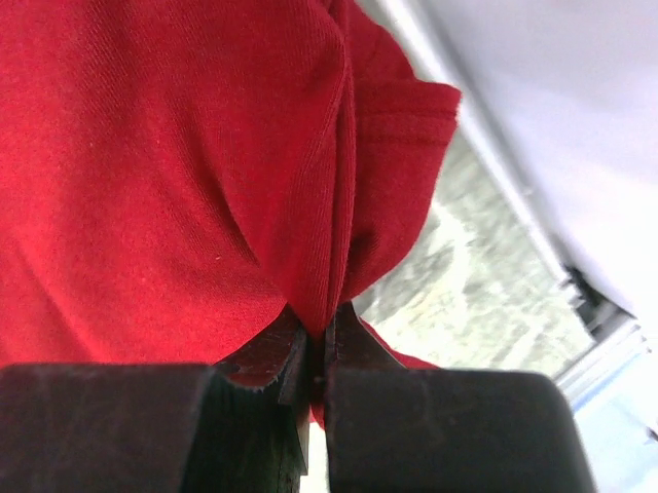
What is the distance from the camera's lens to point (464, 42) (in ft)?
0.64

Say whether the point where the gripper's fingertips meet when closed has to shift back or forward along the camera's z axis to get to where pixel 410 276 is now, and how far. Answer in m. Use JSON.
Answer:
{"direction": "forward", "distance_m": 0.087}

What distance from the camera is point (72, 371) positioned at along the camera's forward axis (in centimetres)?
3.4

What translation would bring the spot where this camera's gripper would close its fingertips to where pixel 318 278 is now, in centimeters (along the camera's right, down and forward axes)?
(0.0, -0.9, -3.4)

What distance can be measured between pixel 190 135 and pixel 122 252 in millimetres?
53

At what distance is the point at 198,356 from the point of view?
17.1 cm

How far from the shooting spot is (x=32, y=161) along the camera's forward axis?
135 mm

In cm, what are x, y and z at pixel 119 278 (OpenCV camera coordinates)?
(-8.4, 1.3, 15.5)

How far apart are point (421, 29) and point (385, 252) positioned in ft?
0.39

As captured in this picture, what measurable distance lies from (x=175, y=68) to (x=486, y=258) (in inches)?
7.93

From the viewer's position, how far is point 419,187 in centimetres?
14.1

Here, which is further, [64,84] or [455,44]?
[455,44]

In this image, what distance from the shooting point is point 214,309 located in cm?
16.2

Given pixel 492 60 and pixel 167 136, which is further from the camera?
pixel 492 60

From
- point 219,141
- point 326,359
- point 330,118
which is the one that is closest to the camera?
point 326,359

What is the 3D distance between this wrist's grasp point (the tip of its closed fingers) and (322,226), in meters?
0.04

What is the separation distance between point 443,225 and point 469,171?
3.3 cm

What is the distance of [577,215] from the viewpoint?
278 millimetres

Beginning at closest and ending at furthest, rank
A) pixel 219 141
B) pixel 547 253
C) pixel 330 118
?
pixel 330 118
pixel 219 141
pixel 547 253

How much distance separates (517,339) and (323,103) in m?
0.27

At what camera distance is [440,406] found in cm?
3.1

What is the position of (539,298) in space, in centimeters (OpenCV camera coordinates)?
(14.8, 3.9, 29.3)

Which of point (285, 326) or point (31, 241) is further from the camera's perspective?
point (31, 241)

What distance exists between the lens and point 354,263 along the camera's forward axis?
13.7 cm

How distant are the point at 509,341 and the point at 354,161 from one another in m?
0.25

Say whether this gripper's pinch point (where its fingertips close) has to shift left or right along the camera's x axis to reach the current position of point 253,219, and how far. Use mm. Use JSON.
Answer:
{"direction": "left", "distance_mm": 22}

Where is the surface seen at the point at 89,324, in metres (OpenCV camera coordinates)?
(-0.100, 0.032, 0.162)
